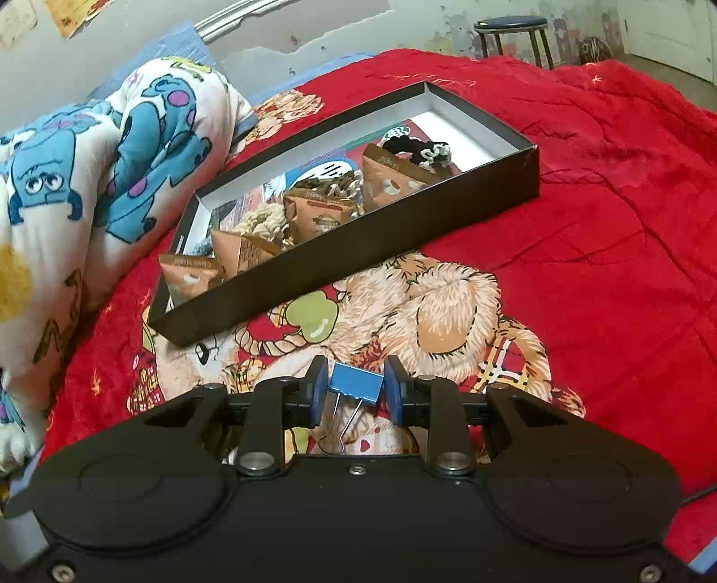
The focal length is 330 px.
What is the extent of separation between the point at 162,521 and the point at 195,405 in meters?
0.047

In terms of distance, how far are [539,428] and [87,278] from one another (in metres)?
0.501

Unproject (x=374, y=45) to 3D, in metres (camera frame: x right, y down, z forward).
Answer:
(0.073, -0.941, 1.090)

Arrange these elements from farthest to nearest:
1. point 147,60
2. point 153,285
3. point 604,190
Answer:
point 147,60 → point 153,285 → point 604,190

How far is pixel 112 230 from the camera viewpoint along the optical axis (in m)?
0.374

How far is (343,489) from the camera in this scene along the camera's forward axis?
0.049m

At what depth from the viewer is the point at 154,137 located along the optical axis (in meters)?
0.380

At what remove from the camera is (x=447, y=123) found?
12.61 inches

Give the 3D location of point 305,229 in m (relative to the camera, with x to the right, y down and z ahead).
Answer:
(-0.035, -0.035, 0.224)

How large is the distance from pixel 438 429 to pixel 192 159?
48.1 cm

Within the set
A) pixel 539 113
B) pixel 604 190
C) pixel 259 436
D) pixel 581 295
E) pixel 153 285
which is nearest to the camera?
pixel 259 436

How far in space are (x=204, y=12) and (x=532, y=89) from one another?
1.139 meters

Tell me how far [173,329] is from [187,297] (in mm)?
30

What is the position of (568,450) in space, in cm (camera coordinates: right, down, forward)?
(4.4, 3.4, 5.2)

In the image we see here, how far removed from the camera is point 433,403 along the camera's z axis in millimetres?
80

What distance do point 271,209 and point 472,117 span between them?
204mm

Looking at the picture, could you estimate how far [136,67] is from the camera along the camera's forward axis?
802 mm

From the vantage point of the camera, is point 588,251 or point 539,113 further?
point 539,113

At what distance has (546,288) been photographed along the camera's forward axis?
16.1 centimetres

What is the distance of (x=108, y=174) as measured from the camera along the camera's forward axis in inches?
14.67

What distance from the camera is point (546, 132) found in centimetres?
25.5

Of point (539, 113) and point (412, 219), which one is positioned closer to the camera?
point (412, 219)

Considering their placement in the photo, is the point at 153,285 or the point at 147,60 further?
the point at 147,60
